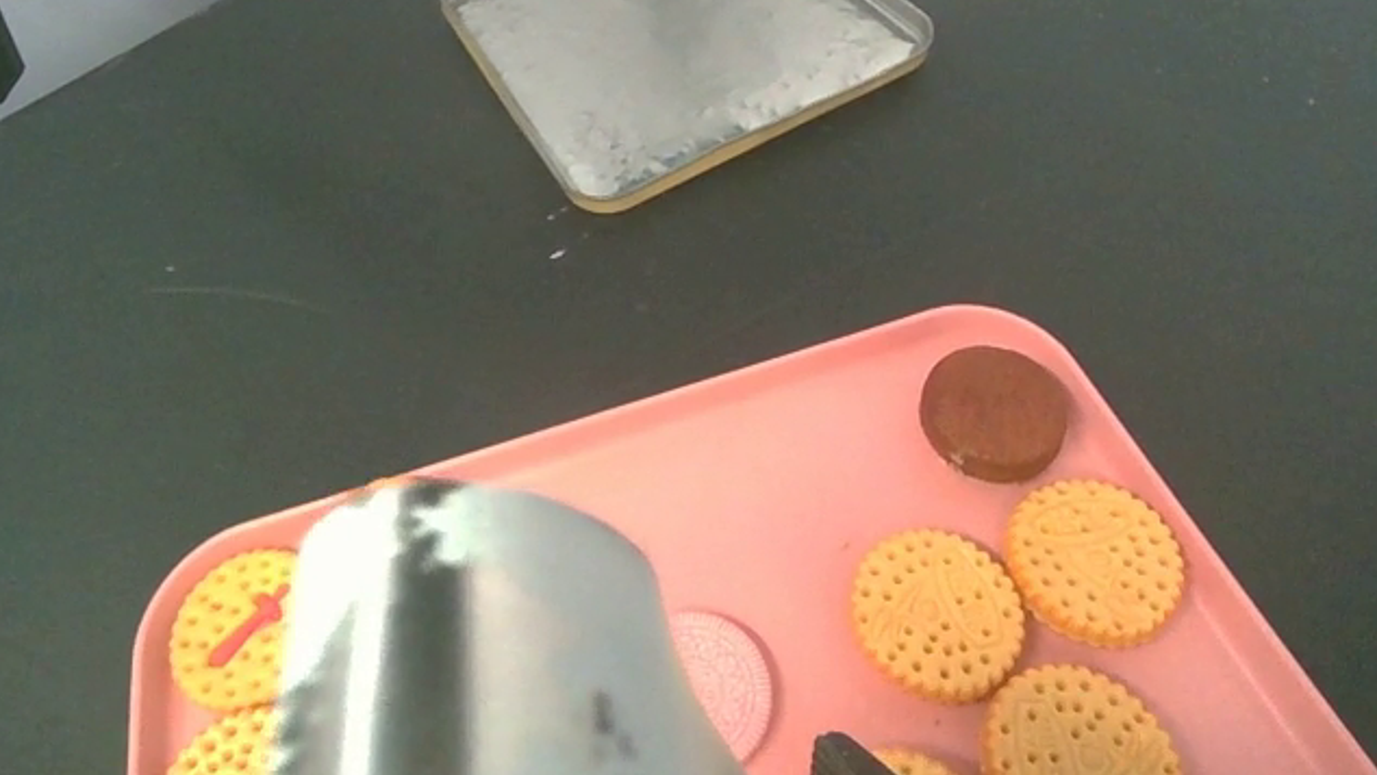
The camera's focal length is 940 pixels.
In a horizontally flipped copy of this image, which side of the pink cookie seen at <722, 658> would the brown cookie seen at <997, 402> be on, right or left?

left

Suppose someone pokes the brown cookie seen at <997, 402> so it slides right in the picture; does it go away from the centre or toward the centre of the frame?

away from the centre

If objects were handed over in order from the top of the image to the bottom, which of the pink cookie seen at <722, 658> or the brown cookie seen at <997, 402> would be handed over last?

the pink cookie

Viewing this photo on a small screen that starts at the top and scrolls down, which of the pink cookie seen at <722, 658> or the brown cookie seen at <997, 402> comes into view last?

the pink cookie

